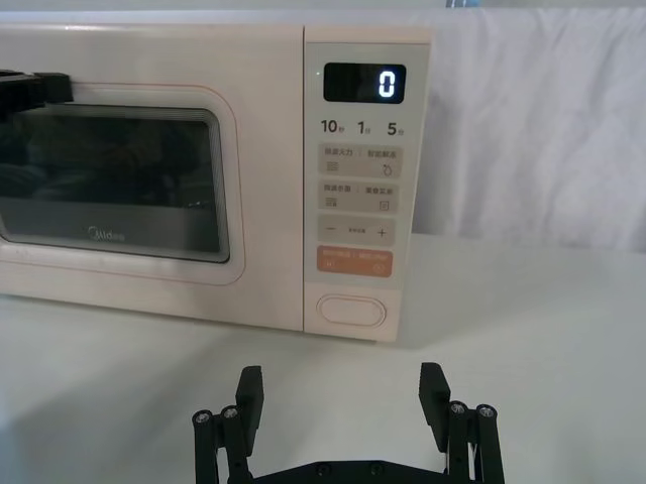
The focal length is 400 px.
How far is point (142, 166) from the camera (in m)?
0.31
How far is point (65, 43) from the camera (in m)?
0.27
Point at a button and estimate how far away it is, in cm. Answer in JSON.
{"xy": [344, 310], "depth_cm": 32.9}
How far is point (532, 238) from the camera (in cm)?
63.4
